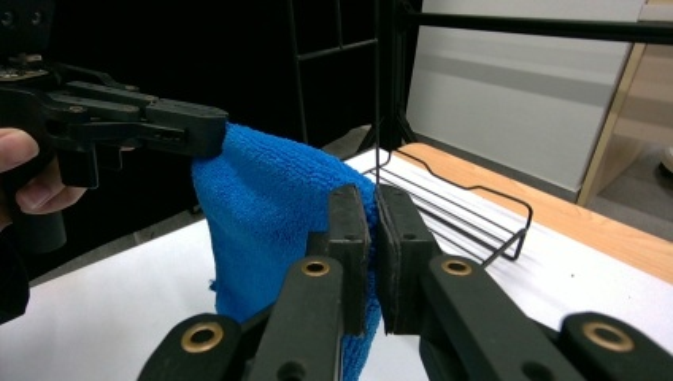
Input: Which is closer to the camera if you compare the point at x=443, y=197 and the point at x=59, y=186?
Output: the point at x=59, y=186
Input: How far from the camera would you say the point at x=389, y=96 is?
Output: approx. 144.8 cm
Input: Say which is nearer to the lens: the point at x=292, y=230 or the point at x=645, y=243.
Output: the point at x=292, y=230
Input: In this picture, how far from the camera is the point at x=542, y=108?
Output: approx. 128.9 cm
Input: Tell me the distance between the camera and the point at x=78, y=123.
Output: approx. 16.1 cm
